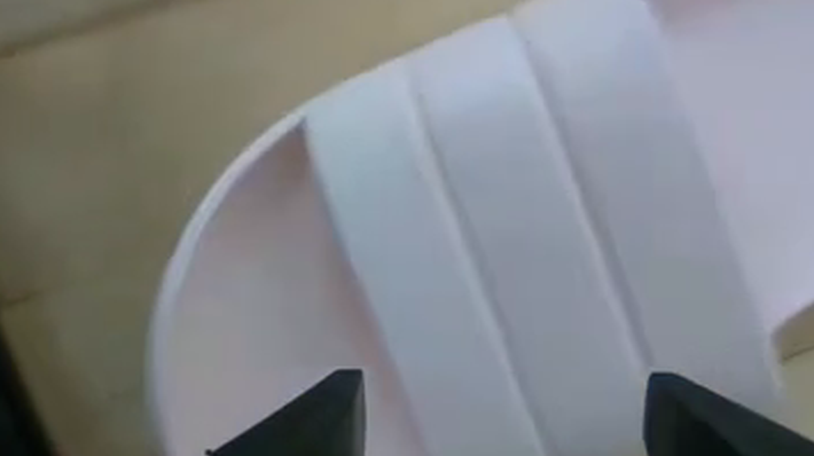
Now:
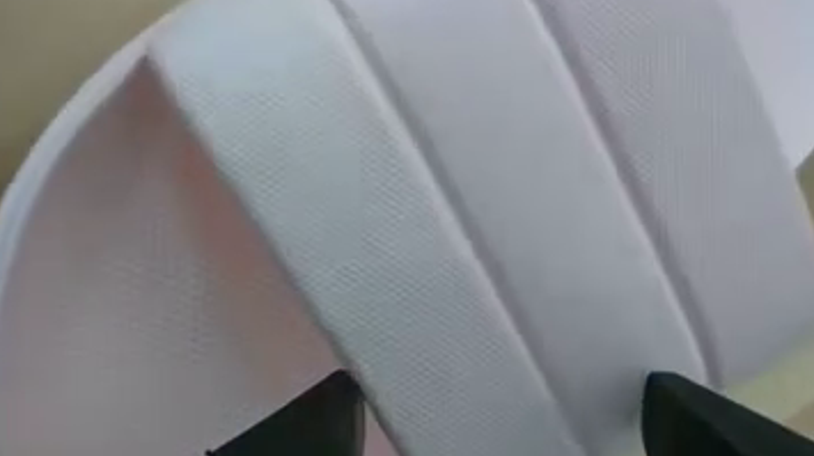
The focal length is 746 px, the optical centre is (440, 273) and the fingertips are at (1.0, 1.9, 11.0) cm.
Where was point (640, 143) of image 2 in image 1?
[623, 239]
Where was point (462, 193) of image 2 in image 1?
[483, 255]
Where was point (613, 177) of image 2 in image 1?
[599, 262]
